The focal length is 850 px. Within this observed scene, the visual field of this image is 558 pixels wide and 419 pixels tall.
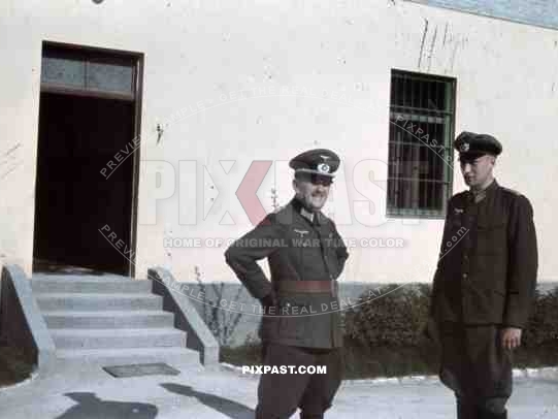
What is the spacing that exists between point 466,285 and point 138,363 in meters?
4.03

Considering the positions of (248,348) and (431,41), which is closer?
(248,348)

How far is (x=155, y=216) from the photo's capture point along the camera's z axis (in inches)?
379

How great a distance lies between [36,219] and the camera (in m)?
15.0

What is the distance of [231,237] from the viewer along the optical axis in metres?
10.1

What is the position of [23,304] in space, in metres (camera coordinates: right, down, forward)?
(-2.50, 0.93, 8.26)

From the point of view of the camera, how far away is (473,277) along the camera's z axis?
17.5ft

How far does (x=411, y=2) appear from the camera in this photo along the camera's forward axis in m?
11.1

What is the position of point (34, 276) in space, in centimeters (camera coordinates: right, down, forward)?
(-271, 74, 938)

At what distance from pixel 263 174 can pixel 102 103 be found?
2.85 meters

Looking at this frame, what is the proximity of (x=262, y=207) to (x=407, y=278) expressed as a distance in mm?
2335

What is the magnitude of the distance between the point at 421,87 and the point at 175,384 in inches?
227

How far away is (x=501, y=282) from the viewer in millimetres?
5264

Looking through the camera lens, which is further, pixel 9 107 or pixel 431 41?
pixel 431 41

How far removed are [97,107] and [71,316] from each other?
428cm

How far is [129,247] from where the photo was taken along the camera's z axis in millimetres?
9751

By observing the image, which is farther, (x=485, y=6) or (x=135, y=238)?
(x=485, y=6)

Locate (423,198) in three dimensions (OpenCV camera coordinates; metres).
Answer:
(1.98, -0.15, 11.62)

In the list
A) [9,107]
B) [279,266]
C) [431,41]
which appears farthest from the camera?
[431,41]

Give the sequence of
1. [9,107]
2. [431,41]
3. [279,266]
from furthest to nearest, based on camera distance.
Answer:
1. [431,41]
2. [9,107]
3. [279,266]

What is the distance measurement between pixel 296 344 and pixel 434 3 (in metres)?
7.63

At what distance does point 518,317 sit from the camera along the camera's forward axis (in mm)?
5104

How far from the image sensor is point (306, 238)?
508cm
